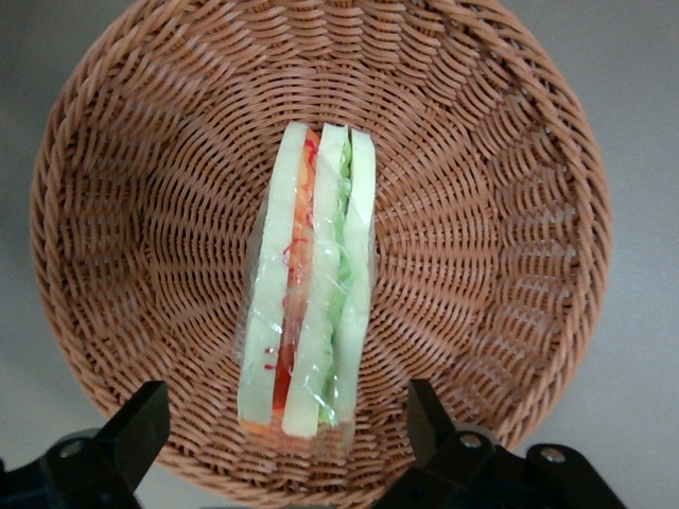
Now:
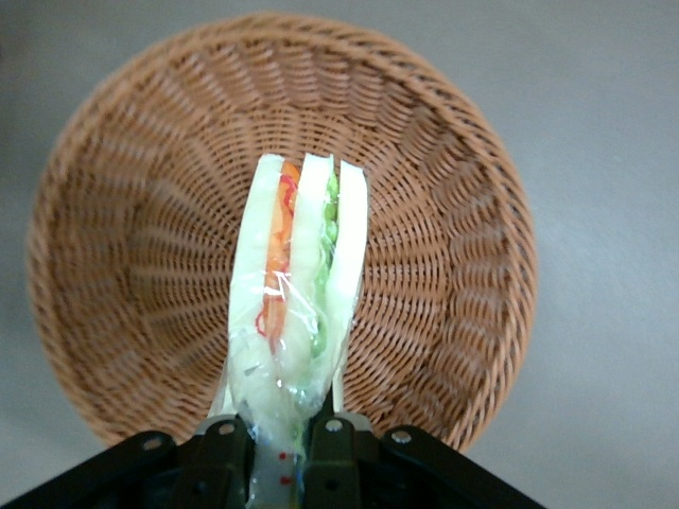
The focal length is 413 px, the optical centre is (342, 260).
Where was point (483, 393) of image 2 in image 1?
[510, 422]
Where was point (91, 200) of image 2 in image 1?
[116, 127]
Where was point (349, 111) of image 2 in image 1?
[426, 83]
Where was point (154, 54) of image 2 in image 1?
out of view
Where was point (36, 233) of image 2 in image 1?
[49, 154]
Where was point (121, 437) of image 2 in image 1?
[110, 394]
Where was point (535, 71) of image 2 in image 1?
[641, 77]
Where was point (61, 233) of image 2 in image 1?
[76, 158]
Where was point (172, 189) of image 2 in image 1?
[208, 131]
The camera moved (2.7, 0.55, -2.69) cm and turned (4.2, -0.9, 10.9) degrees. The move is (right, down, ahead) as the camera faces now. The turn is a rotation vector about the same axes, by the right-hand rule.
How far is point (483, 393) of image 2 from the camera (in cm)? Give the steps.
Same point in image 1: (510, 422)
Lens distortion: small
With the camera's turn undone = (510, 422) rotated by (-4.2, 0.9, -10.9) degrees = (554, 422)
Disparity in x = 554 - 483 = 71 px
Pixels from centre = 554 - 342 = 212 px
Depth = (focal length * move right - pixels from centre * move ahead) / disparity = (413 * 2.7 - 212 * (-2.69)) / 71 = (1115.1 - (-570.28)) / 71 = 1685.38 / 71 = 23.7 cm
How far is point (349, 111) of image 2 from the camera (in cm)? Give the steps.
Same point in image 1: (426, 83)
Lens distortion: small
With the camera's turn undone = (426, 83) rotated by (-4.2, 0.9, -10.9) degrees = (399, 104)
Disparity in x = 399 - 349 = 50 px
Pixels from centre = 399 - 342 = 57 px
Depth = (focal length * move right - pixels from centre * move ahead) / disparity = (413 * 2.7 - 57 * (-2.69)) / 50 = (1115.1 - (-153.33)) / 50 = 1268.43 / 50 = 25.4 cm
